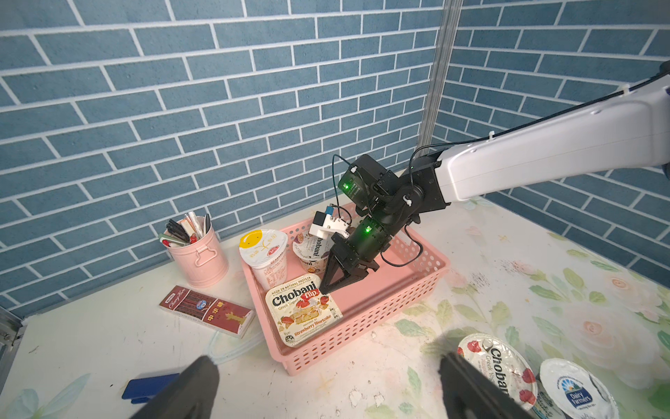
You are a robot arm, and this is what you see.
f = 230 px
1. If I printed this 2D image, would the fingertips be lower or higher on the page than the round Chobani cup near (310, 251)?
lower
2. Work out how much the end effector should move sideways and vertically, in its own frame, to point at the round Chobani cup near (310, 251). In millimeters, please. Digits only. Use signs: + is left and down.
[36, 182]
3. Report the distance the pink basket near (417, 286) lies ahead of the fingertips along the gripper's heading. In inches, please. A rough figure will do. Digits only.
10
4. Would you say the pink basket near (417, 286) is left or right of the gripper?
right
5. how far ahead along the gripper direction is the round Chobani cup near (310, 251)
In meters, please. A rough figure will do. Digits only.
0.35
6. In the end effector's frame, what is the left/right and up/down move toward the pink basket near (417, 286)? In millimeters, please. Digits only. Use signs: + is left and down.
[-158, 188]
